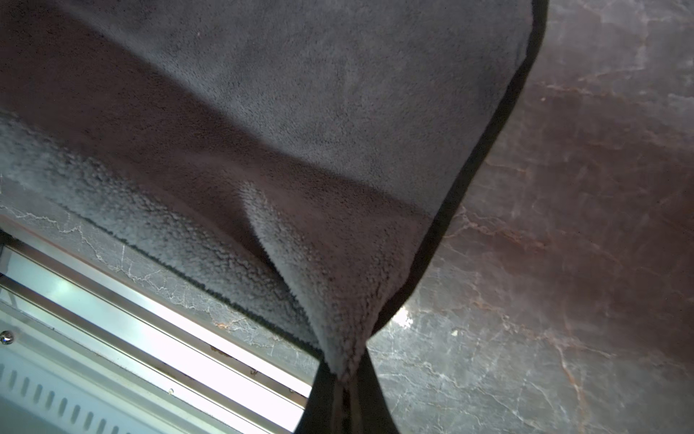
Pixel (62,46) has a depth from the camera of 14.3 centimeters.
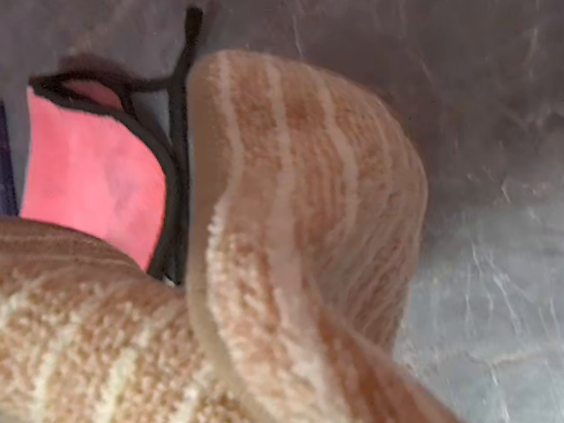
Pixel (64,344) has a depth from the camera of 12.7 centimeters.
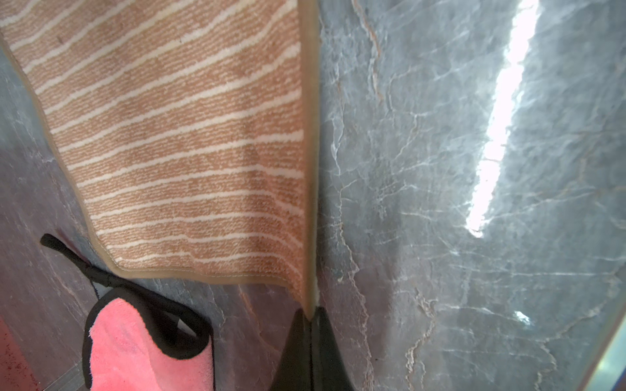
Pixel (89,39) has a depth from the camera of 13.0 centimeters.
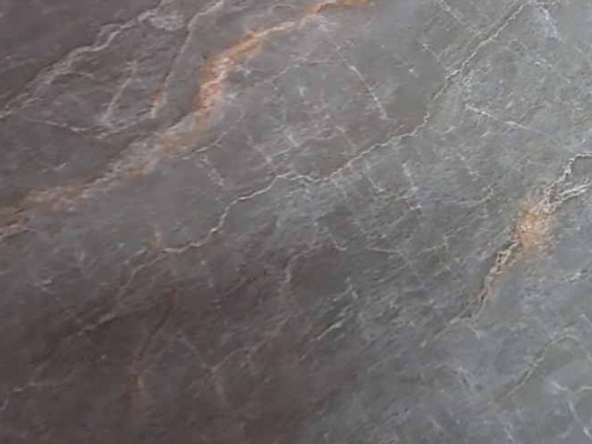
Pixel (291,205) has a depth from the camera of 19.3 centimeters.
